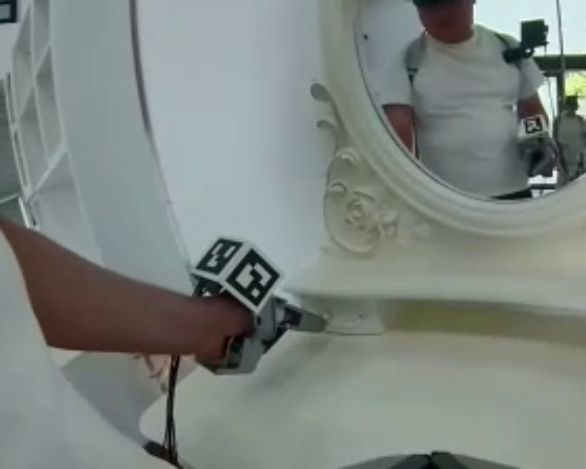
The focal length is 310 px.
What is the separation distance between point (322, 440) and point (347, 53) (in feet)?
1.898

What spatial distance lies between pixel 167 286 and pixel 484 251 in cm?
103.4

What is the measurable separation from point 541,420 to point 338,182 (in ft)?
1.655

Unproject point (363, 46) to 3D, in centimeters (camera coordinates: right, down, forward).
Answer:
(9.5, -32.1, 51.6)

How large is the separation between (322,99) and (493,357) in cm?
51.1

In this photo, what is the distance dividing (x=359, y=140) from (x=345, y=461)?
0.477 metres

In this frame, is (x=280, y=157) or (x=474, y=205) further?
(x=280, y=157)

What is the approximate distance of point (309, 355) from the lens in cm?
51.2

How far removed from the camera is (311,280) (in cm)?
57.8

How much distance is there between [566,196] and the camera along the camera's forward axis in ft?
1.118

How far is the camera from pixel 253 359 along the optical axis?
423 millimetres

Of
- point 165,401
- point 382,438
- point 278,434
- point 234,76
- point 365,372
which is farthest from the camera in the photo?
point 234,76

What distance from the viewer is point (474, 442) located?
0.794 ft

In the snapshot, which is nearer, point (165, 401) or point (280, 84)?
point (165, 401)

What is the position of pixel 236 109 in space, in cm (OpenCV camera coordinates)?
(-14.5, -29.8, 81.0)

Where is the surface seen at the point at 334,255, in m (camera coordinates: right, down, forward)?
(0.082, 0.041, 0.651)

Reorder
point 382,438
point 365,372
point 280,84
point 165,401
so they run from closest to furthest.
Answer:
point 382,438 → point 365,372 → point 165,401 → point 280,84

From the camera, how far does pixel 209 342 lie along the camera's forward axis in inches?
15.48

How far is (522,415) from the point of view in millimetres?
242

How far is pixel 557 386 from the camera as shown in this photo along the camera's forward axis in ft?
0.830

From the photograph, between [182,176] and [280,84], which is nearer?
[280,84]

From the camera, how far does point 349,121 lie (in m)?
0.539

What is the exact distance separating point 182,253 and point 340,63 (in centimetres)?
88.6
